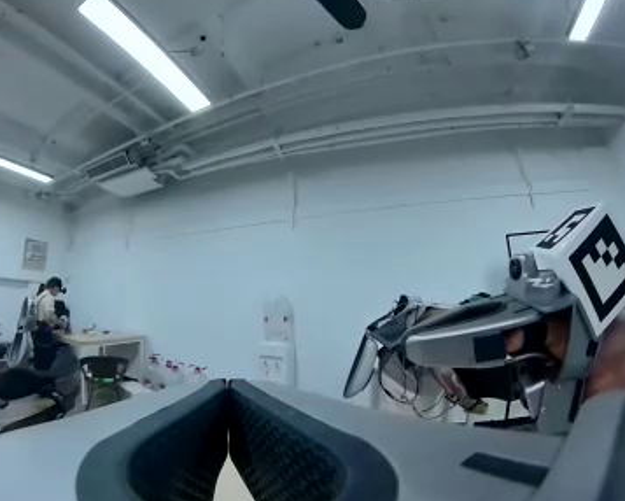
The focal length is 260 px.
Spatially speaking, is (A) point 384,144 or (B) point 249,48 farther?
(A) point 384,144

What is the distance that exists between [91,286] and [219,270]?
274.8cm

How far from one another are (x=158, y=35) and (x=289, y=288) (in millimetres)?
3123

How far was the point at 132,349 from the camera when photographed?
10.124ft

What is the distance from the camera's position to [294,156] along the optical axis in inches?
133.50

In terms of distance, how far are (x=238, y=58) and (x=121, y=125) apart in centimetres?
189.0

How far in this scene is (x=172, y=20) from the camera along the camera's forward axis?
6.234 ft

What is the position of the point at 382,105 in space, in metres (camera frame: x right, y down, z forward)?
(0.907, -1.698, 3.088)

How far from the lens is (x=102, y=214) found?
3904mm

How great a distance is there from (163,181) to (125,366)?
2.660 meters

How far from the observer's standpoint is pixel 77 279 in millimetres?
3708

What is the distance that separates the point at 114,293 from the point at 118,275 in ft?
0.995

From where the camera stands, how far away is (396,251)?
2907 mm

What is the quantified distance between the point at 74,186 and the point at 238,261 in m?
3.464

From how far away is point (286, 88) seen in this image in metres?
2.913

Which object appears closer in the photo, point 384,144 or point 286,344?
point 286,344

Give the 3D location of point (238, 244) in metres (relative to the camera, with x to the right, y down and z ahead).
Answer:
(-0.902, -0.079, 3.222)

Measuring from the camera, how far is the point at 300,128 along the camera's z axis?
3216 millimetres

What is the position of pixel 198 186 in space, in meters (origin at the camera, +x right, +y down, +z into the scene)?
(-1.616, -0.960, 3.565)

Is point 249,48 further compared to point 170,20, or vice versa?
point 249,48

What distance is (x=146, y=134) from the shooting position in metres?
2.455
